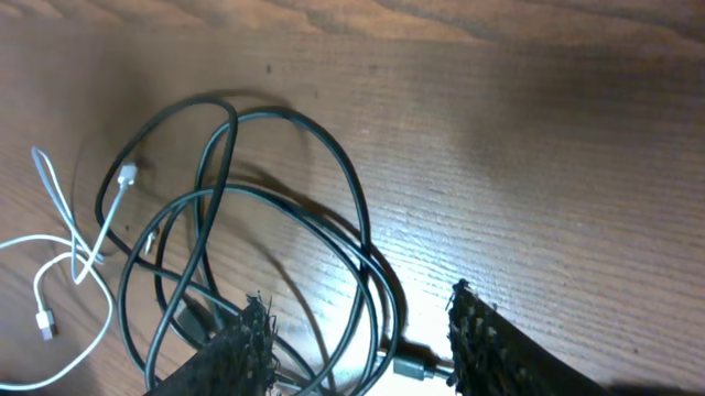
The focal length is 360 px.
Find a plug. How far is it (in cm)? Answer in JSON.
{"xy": [45, 317], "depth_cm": 33.7}
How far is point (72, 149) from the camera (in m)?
0.307
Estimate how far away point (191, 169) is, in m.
0.256
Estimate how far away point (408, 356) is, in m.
0.201
